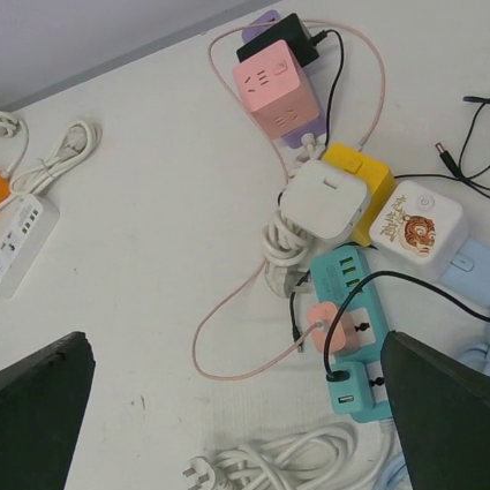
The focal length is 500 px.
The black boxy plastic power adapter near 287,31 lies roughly 0.428 m from the fingertips.
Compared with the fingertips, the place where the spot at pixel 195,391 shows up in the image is lower.
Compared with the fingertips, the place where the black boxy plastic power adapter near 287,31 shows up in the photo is higher.
